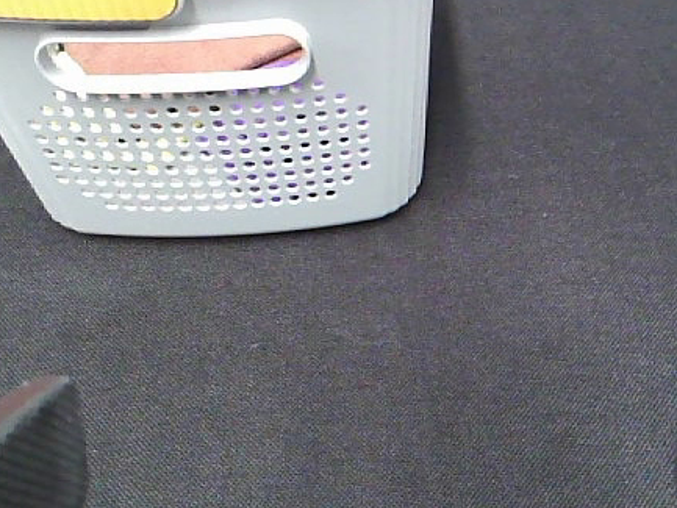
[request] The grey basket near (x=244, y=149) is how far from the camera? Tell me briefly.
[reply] Estimated at 38.2 centimeters.
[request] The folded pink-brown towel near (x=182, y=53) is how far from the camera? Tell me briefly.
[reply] Estimated at 34.6 centimeters.
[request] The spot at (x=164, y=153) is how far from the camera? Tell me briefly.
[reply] Estimated at 38.4 centimeters.
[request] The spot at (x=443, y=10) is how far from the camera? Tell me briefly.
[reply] Estimated at 56.3 centimeters.
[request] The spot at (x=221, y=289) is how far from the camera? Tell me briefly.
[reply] Estimated at 42.5 centimeters.
